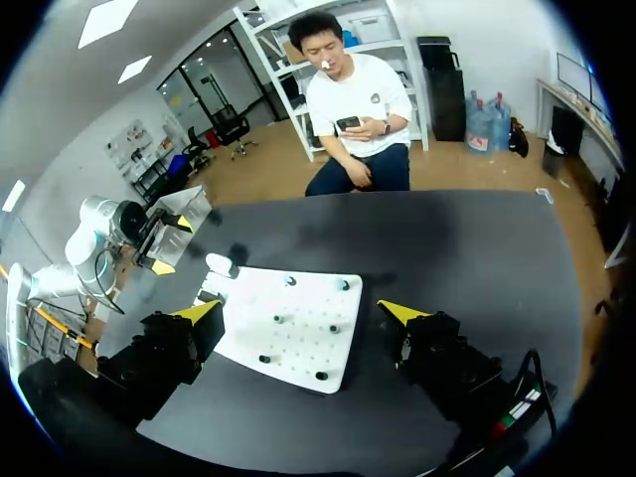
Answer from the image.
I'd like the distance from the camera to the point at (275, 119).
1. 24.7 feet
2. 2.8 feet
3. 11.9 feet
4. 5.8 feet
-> 3
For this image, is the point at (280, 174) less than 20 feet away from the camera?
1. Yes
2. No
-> 1
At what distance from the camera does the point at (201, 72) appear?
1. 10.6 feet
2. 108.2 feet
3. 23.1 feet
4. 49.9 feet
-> 1
